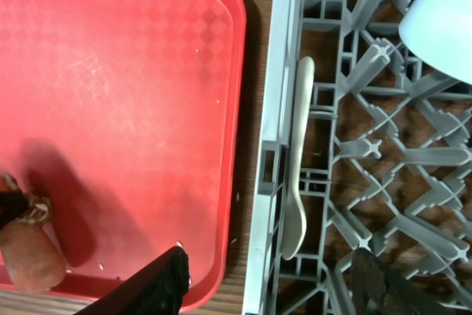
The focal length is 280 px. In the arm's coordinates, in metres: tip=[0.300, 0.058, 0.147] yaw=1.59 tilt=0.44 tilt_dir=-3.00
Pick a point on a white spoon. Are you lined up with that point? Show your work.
White spoon: pixel (295, 214)
Spot straight below the gripper: (274, 223)
Offset right in the picture ≈ 0.013 m
Offset up in the picture ≈ -0.008 m (as if seen from straight overhead; perspective puts the point's pixel above the landing spot)
Picture right, in the arm's axes = (cos(yaw), sin(yaw)) = (cos(1.59), sin(1.59)) = (-0.019, 1.000)
Picture up, in the arm's axes = (-sin(yaw), cos(yaw)) = (-1.000, -0.019)
Move = offset right · picture right + offset up · picture up = 0.013 · (-0.019, 1.000) + (-0.008) · (-1.000, -0.019) = (0.008, 0.013) m
New position = tip + move = (0.300, 0.058) + (0.008, 0.013) = (0.308, 0.071) m
Distance to move = √(0.008² + 0.013²) = 0.015 m
Lined up (within 0.02 m)? 0.015 < 0.02, so yes
